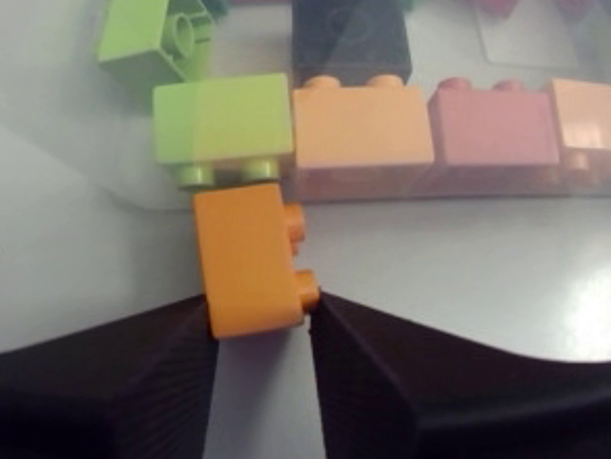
Please tell me whether the spot at <455, 282> or the orange brick at pixel <255, 253> is farther from the camera. spot at <455, 282>
Q: distance between the orange brick at pixel <255, 253> and the spot at <42, 261>, in inches? 2.9
What's the range from the camera to the spot at <42, 261>, in inches? 5.0
Determine the distance from the spot at <486, 288> to the spot at <157, 218>. In inches, please. 3.8
Camera distance of the spot at <157, 218>, in inches? 5.2
